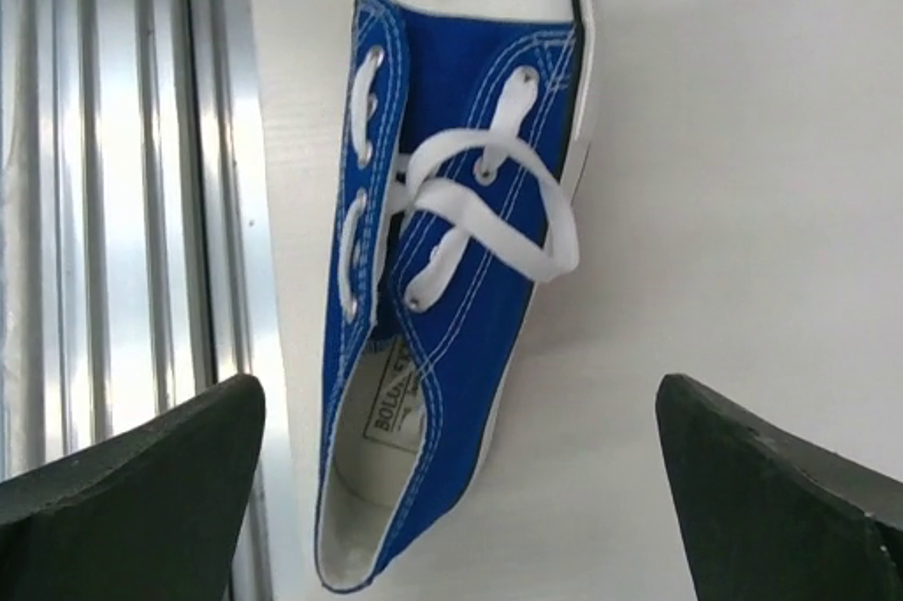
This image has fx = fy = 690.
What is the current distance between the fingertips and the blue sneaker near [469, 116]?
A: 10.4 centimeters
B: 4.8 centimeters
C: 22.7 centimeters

A

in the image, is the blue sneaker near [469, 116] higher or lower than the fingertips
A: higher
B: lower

A

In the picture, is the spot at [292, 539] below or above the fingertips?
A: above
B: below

B

